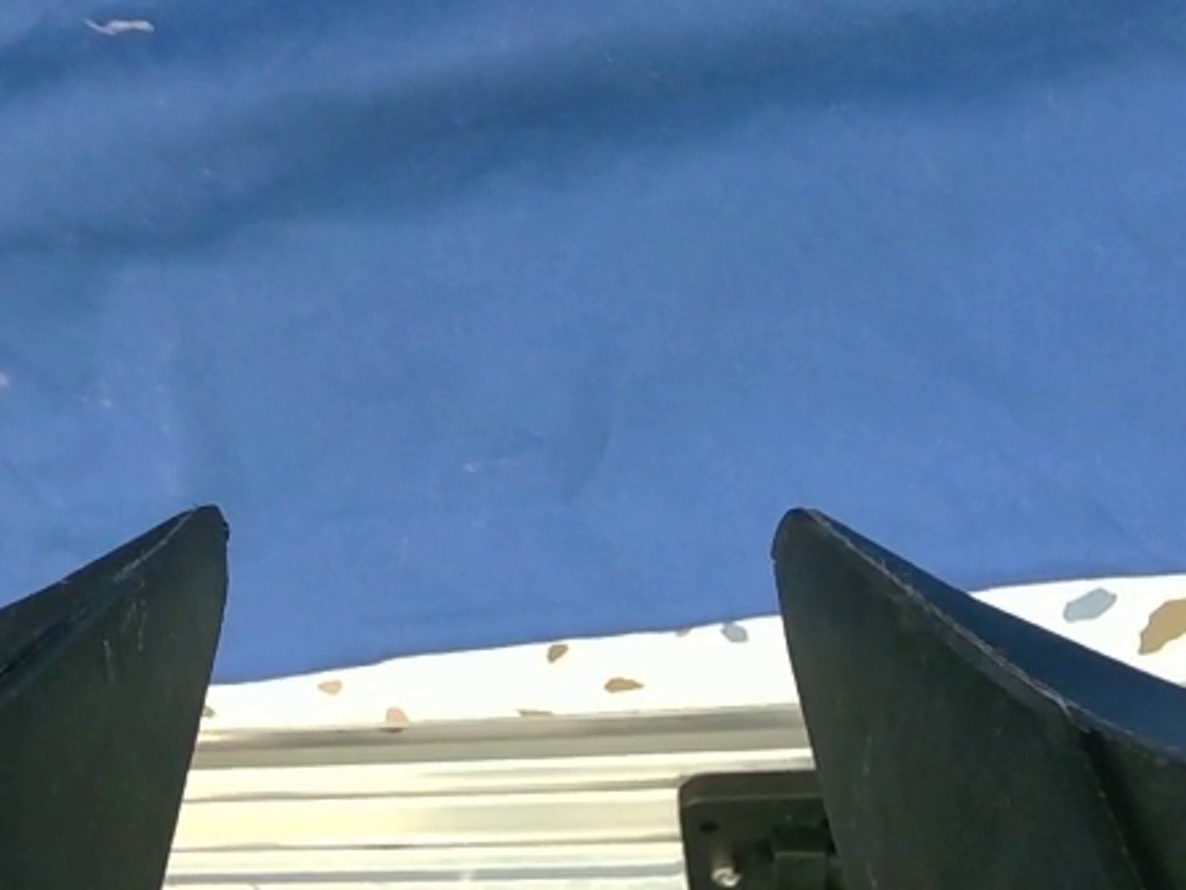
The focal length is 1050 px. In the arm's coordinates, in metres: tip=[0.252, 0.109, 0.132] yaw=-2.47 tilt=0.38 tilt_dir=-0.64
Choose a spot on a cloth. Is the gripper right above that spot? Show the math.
Cloth: pixel (497, 174)
Going straight down, the gripper lands at: (555, 243)
Gap right in the image ≈ -0.013 m
Gap up in the image ≈ 0.018 m
Image right, in the arm's axes = (cos(yaw), sin(yaw)) = (cos(-2.47), sin(-2.47)) = (-0.783, -0.622)
Image up, in the arm's axes = (-sin(yaw), cos(yaw)) = (0.622, -0.783)
Move = gap right × image right + gap up × image up = -0.013 × (-0.783, -0.622) + 0.018 × (0.622, -0.783) = (0.021, -0.006) m
Target = tip + move = (0.252, 0.109) + (0.021, -0.006) = (0.273, 0.103) m
Distance to move = √(0.021² + (-0.006)²) = 0.022 m
Lined up (within 0.02 m)? 0.022 ≥ 0.02, so no
